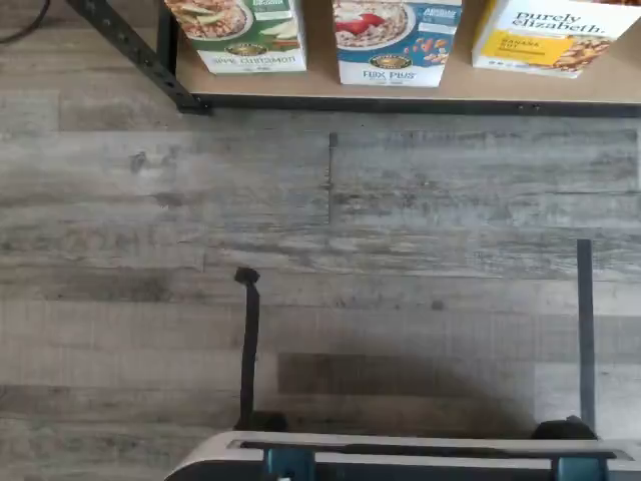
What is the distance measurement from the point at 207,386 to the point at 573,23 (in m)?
0.64

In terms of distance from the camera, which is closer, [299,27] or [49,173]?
[299,27]

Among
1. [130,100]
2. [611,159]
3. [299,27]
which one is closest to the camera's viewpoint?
[299,27]

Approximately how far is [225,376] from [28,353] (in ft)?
0.96

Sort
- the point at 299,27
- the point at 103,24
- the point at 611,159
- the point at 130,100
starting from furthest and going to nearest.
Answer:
the point at 130,100 > the point at 611,159 > the point at 299,27 > the point at 103,24

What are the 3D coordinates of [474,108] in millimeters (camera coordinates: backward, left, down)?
(-818, -196, -192)

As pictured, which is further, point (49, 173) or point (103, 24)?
point (49, 173)

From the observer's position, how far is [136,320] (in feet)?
2.86

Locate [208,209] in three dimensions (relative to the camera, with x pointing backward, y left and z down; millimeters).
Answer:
(-871, 174, -60)

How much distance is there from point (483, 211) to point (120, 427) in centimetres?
59.8

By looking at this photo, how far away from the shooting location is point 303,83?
789 millimetres

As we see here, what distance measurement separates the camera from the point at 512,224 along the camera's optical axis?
0.84 meters

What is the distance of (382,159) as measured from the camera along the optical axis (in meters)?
0.85

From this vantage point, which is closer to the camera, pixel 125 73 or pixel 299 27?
pixel 299 27

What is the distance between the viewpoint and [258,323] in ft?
2.82

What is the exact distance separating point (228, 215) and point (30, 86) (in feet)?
1.17

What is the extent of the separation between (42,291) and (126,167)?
0.22 meters

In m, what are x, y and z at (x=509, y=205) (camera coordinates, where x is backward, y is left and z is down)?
(-0.839, -0.250, -0.063)

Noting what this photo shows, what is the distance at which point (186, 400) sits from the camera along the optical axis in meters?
0.86

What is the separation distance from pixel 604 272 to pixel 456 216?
0.693ft

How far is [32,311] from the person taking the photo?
2.904 feet

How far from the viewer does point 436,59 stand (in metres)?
0.69

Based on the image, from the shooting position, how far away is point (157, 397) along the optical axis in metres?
0.87
